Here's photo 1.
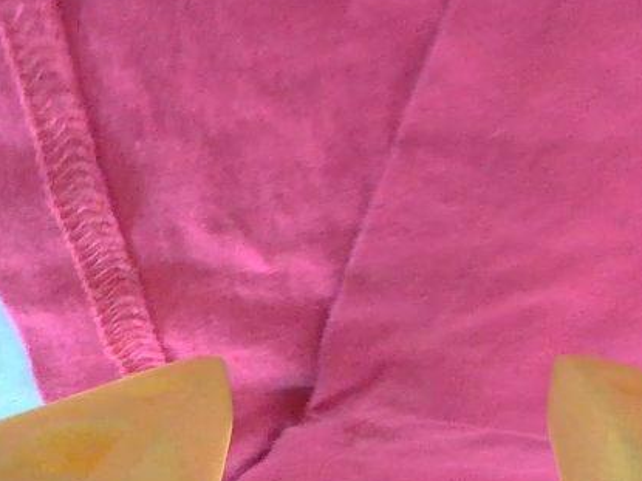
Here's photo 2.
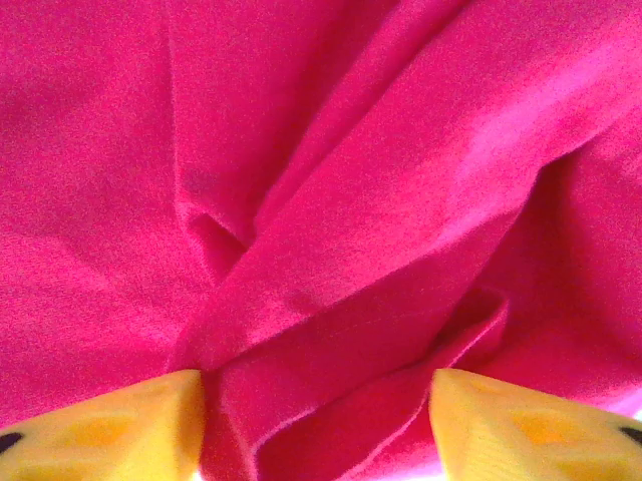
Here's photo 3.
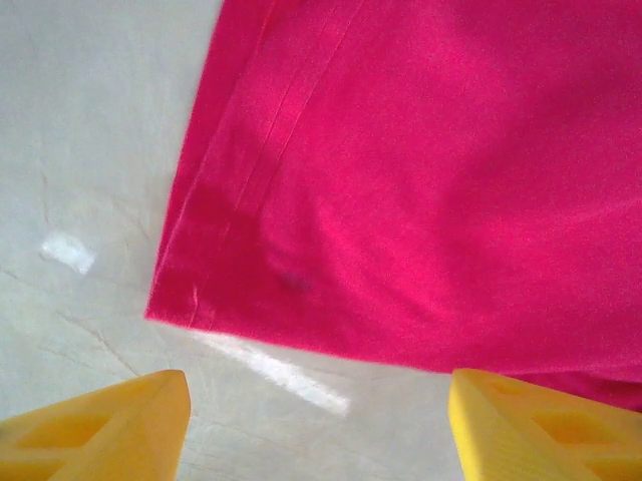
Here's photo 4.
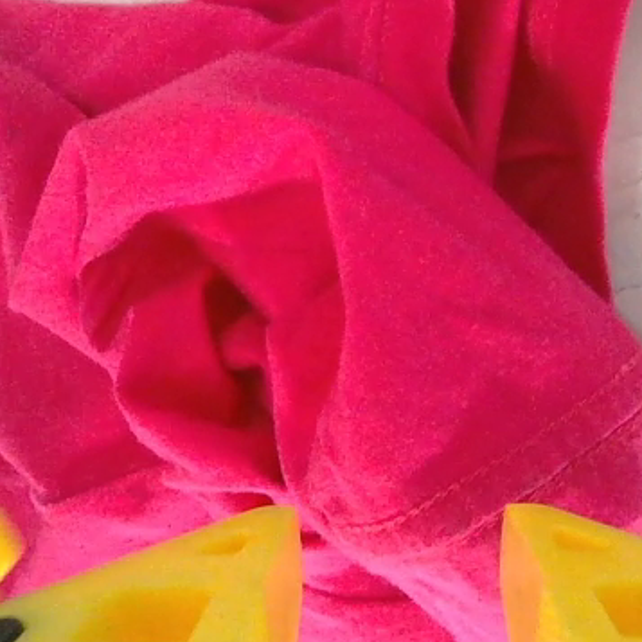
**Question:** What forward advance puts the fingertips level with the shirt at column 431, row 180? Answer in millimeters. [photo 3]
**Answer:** 68 mm

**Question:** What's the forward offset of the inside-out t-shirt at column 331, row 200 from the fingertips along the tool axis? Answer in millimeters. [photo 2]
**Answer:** 14 mm

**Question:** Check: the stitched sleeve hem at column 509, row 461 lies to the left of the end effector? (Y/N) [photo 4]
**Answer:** N

